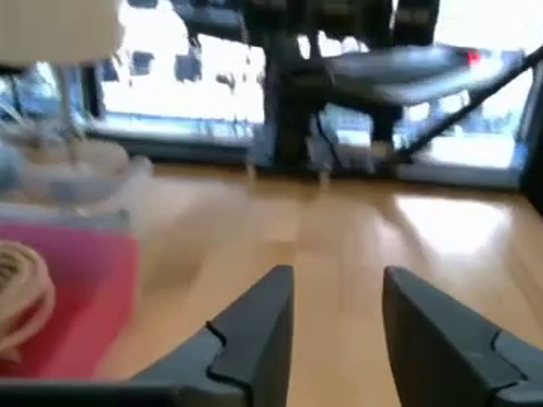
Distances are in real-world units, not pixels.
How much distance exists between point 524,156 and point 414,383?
72.3 cm

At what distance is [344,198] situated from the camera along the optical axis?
0.667m

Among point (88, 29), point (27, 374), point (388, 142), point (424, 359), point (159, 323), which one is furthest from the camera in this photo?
point (388, 142)

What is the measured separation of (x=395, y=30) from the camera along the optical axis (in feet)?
1.545

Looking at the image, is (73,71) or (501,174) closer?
(73,71)

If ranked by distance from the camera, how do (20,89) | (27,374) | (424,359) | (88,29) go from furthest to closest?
(20,89) > (88,29) > (27,374) > (424,359)

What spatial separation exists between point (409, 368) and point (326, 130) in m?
0.688

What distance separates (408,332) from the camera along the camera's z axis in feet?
0.282

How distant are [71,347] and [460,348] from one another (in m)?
0.307

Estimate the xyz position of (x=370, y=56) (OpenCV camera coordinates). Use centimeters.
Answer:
(24.0, -35.6, 117.0)

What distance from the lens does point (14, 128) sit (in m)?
0.648

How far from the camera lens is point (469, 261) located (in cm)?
53.9

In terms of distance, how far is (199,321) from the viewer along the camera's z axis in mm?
432

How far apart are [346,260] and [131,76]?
8.905 feet

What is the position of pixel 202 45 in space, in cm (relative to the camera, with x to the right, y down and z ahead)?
(-17.8, -41.2, 128.2)

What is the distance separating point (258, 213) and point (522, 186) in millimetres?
398

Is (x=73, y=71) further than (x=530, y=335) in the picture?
Yes

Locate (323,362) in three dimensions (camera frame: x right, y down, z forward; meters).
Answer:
(0.043, 0.129, 0.393)

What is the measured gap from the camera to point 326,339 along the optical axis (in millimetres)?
417

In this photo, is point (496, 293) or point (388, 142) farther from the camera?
point (388, 142)

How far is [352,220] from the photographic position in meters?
0.614

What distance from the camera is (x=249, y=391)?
59mm

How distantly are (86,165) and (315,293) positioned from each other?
0.354 m
